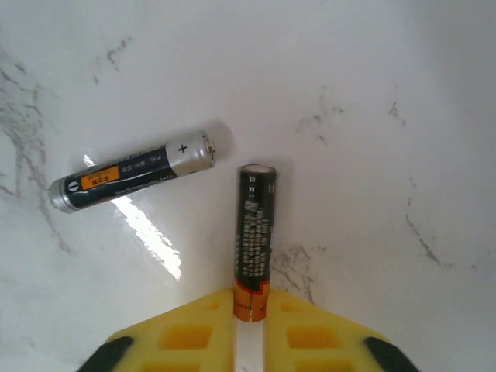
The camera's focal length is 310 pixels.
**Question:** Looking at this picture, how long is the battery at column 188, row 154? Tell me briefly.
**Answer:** That's around 4.5 centimeters.

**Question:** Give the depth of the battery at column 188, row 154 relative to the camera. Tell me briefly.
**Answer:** 7.5 centimeters.

